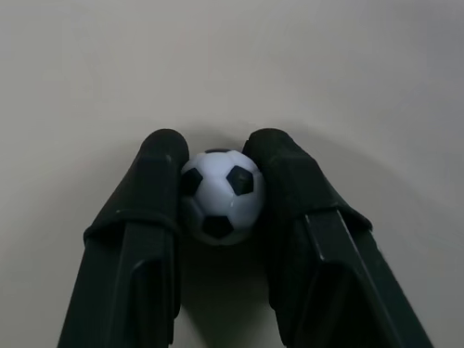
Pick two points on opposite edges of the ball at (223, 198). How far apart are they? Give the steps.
Physical size ≈ 2.0 cm
Opposite edges: (223, 149), (223, 245)
Apparent size = 245 − 149 = 96 px
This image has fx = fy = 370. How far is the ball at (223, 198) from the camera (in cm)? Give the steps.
Depth = focal length × physical size ÷ apparent size = 370 × 2.0 ÷ 96 = 7.7 cm
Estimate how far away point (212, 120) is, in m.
0.105
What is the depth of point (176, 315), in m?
0.067
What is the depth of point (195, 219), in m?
0.074
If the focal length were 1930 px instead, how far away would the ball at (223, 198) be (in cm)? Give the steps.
Depth = focal length × physical size ÷ apparent size = 1930 × 2.0 ÷ 96 = 40.2 cm
